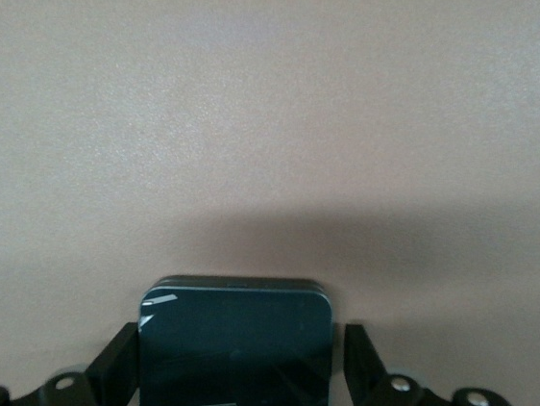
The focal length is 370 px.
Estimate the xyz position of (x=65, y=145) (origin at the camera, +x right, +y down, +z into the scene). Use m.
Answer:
(-0.083, -0.023, 0.151)

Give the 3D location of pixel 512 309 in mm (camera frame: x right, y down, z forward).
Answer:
(100, 44, 151)

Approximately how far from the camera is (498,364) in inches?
5.99

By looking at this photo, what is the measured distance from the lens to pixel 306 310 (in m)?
0.137

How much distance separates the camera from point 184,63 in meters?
0.149

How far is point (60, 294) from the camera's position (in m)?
0.153

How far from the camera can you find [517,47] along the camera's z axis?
0.147 m

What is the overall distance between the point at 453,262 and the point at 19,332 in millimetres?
181

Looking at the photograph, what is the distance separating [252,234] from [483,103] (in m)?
0.108

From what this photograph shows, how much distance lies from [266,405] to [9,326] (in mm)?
111

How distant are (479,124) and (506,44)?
0.034 meters

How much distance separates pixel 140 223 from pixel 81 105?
5.4 cm

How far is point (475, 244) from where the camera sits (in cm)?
15.0

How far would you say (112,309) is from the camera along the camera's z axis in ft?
0.503

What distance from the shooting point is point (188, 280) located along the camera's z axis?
0.477ft

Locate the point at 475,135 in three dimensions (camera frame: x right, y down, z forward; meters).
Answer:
(0.083, -0.027, 0.149)

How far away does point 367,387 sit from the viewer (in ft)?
0.380

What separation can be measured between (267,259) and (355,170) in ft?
0.166
